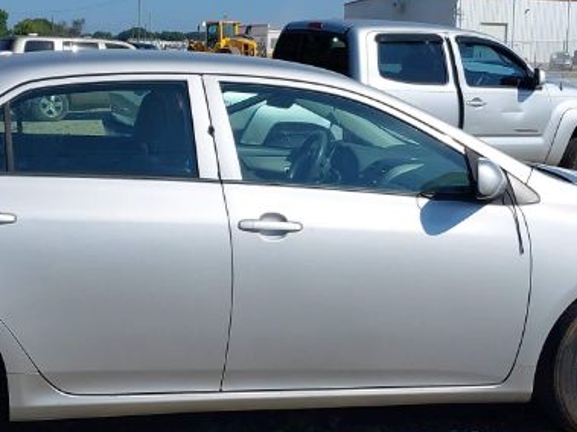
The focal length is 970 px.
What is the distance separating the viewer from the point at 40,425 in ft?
14.6

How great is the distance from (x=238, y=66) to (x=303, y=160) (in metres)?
0.49

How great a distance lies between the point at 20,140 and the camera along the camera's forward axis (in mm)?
3791

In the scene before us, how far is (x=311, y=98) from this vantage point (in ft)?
13.6

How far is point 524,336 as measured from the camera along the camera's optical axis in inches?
164

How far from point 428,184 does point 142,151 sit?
3.94 ft

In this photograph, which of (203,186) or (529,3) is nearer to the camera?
(203,186)

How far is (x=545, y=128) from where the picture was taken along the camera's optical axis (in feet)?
34.1

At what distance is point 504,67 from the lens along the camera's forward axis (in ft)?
34.1

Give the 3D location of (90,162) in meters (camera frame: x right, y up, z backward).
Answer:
(-0.80, 0.22, -3.86)

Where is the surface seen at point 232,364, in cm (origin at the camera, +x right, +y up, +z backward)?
(-23, -58, -390)

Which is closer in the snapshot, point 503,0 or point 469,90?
point 469,90

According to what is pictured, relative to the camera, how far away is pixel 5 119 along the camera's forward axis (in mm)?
3790

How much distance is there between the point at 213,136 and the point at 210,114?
97 millimetres

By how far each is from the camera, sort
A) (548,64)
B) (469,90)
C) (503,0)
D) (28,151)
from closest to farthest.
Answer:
1. (28,151)
2. (469,90)
3. (548,64)
4. (503,0)

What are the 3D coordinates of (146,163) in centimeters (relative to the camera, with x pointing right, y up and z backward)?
(-57, 21, -389)

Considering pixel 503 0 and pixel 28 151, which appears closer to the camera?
pixel 28 151

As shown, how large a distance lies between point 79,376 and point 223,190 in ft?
2.98

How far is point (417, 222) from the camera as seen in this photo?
4003 millimetres

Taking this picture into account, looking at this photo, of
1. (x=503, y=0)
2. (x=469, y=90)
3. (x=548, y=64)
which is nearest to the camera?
(x=469, y=90)

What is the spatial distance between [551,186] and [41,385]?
89.7 inches

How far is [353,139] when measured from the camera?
425cm

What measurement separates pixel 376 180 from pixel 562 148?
22.9 ft
